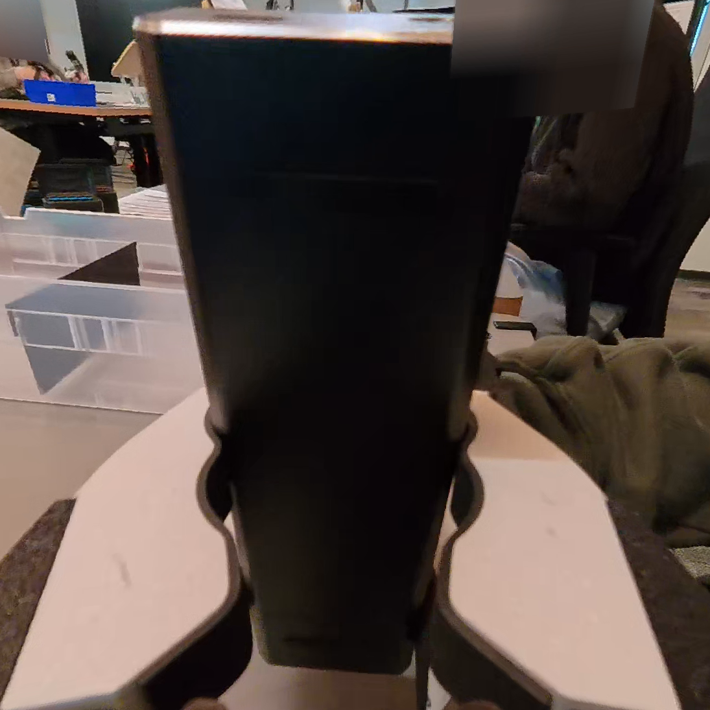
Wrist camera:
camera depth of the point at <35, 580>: 3 in
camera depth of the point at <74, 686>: 2 in
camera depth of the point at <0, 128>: 119 in
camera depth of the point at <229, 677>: 3 in
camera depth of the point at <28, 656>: 2 in
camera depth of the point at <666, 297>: 42 in
